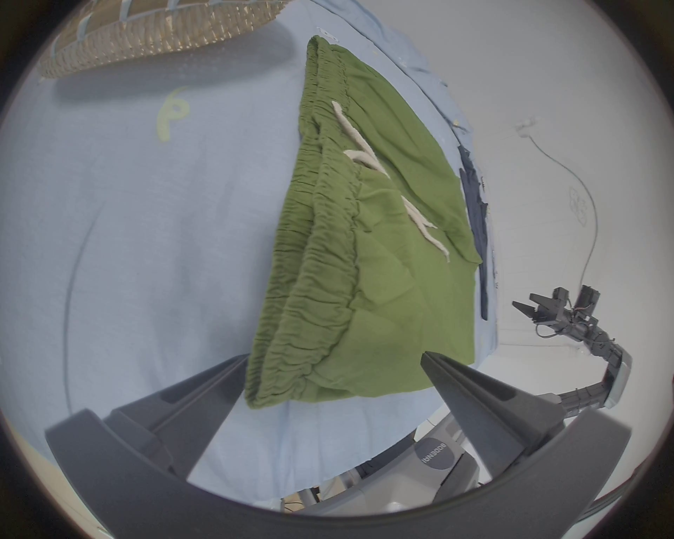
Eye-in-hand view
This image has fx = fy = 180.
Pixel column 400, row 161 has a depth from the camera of 176 millimeters.
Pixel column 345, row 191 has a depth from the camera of 110 millimeters.
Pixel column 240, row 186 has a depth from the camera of 101 millimeters.
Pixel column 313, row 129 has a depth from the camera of 123 millimeters.
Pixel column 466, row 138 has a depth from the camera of 622 millimeters.
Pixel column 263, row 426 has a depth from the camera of 92 millimeters.
